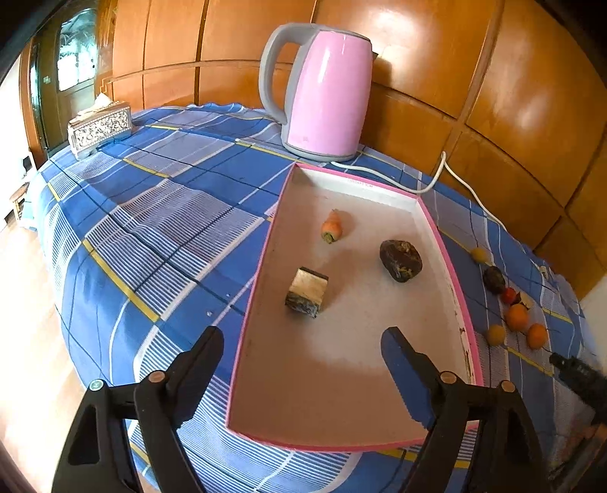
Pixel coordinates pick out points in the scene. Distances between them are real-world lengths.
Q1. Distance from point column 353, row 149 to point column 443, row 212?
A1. About 0.194m.

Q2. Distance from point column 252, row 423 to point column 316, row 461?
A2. About 0.051m.

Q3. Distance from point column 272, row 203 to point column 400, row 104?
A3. About 0.386m.

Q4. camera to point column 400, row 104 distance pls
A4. About 0.380m.

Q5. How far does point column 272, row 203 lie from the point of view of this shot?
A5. About 0.264m.

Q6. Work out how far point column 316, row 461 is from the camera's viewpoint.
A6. About 0.112m.

